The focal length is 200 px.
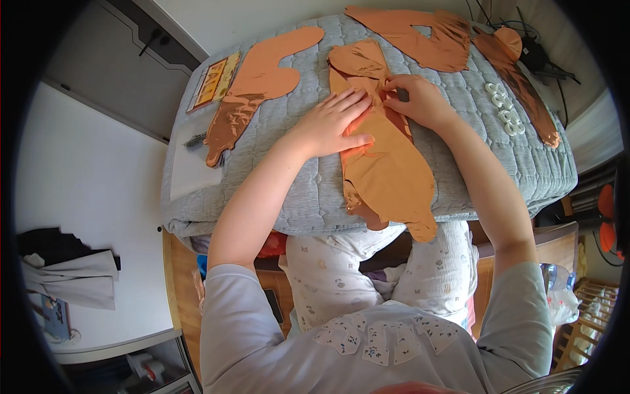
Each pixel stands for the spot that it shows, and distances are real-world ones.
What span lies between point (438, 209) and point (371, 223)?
127mm

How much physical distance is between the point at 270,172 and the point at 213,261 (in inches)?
7.04

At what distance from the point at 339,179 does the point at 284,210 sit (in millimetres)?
109

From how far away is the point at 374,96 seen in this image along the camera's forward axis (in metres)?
0.33

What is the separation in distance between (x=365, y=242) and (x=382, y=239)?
0.05 metres

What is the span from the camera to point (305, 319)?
1.577ft

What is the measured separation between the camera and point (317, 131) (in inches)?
12.12

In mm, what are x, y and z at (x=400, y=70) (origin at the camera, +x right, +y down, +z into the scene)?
(161, -277, 324)

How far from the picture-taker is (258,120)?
38.5cm

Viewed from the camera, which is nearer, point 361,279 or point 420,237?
point 420,237

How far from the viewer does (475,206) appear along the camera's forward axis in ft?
0.86

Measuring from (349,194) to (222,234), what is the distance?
0.21 metres

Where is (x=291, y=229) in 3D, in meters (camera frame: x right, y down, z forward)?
(-0.066, 0.052, 0.417)

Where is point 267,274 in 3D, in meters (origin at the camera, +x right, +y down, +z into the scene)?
(-0.193, 0.242, 0.659)

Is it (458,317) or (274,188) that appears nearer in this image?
(274,188)

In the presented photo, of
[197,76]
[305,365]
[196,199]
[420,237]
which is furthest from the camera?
[197,76]

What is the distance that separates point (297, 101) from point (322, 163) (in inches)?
5.94

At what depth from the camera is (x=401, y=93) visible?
0.32 m

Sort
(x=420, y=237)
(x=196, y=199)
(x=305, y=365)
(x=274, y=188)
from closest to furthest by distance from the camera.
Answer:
(x=305, y=365) < (x=420, y=237) < (x=274, y=188) < (x=196, y=199)

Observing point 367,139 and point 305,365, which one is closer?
point 305,365

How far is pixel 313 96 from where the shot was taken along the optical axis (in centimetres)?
36.2

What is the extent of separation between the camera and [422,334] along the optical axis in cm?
26.2

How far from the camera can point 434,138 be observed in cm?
29.6
